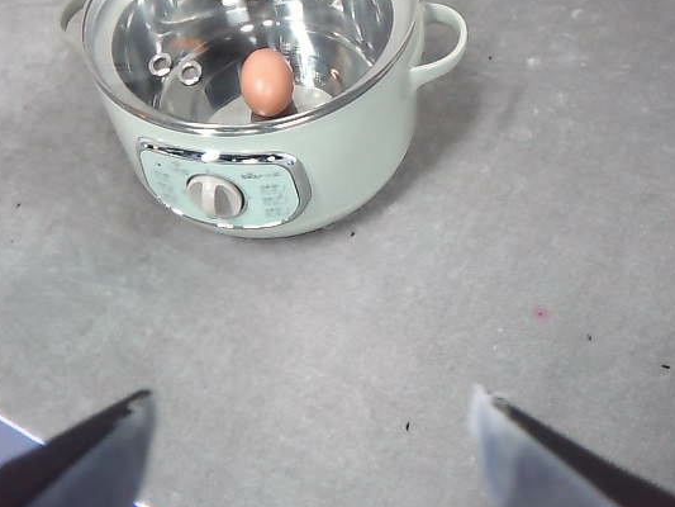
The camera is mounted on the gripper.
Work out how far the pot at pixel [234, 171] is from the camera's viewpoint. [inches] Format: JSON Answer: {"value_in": 14.7}
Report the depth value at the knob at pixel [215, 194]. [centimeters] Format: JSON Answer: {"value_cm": 38.2}
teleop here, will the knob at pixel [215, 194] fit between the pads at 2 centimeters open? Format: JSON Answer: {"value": false}
